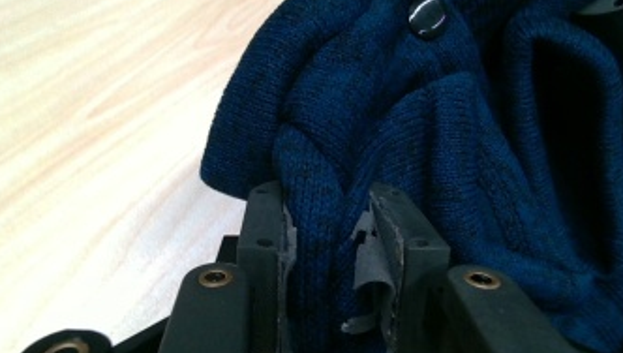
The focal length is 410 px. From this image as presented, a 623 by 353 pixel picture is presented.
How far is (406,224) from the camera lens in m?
0.083

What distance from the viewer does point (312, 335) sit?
3.47 inches

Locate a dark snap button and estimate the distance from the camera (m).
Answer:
(426,15), 0.117 m

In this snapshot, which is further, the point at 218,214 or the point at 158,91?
the point at 158,91

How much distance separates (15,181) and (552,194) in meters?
0.224

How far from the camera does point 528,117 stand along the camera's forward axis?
13.0 cm

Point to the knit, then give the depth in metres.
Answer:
(473,139), 0.109 metres

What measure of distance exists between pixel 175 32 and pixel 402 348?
0.232 meters

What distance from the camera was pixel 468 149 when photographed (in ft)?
0.351

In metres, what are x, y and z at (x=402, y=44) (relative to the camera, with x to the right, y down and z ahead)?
(0.025, -0.037, 0.117)

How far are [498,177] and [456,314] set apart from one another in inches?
2.52

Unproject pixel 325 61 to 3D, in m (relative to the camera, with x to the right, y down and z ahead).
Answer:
(0.003, -0.028, 0.103)

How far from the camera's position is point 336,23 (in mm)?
104

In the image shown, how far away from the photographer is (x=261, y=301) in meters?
0.076

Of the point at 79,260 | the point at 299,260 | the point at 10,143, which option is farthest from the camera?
the point at 10,143

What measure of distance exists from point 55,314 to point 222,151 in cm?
10.6

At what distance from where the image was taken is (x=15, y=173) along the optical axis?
186 millimetres

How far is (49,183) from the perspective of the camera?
185 millimetres
